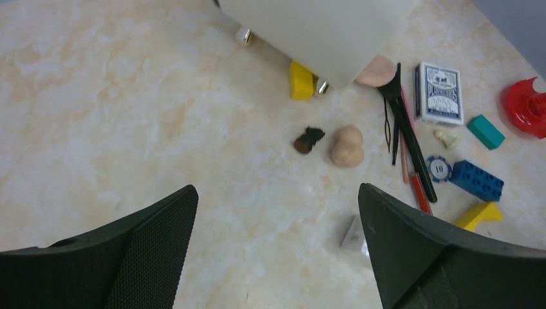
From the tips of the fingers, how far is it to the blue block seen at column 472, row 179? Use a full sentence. The separation between the fingertips and the blue block seen at column 472, row 179 measures 34.8 cm.
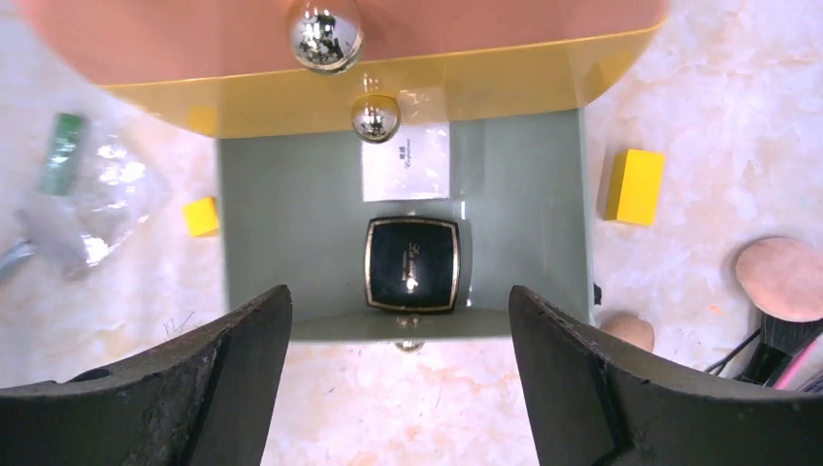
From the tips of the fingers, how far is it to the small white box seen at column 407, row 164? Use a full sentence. The separation between the fingertips and the small white box seen at column 407, row 164 measures 12.6 cm.
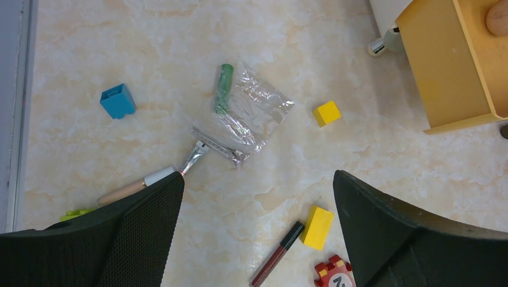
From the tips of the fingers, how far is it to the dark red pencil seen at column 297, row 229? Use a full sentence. The separation between the fingertips and the dark red pencil seen at column 297, row 229 measures 21.5 cm.
